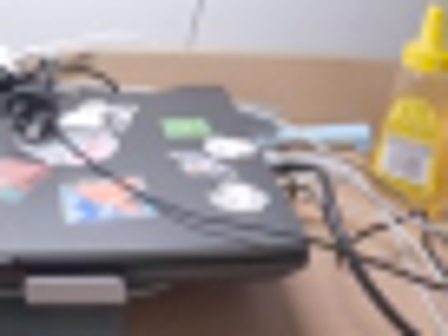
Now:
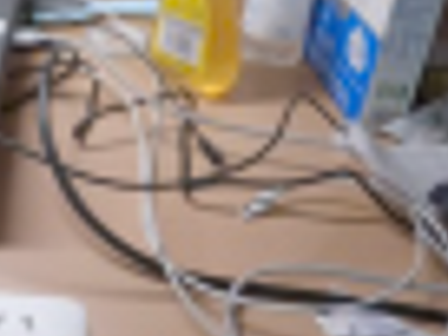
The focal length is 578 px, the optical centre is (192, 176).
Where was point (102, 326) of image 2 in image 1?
out of view
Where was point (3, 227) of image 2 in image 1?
out of view
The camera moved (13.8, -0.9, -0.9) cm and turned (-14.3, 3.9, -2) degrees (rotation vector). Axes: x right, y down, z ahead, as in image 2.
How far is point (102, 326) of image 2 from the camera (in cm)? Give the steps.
Match in image 1: out of view, so can't triangulate
Depth ≈ 25.9 cm
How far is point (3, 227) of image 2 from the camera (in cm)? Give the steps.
Match in image 1: out of view, so can't triangulate
Depth ≈ 29.9 cm
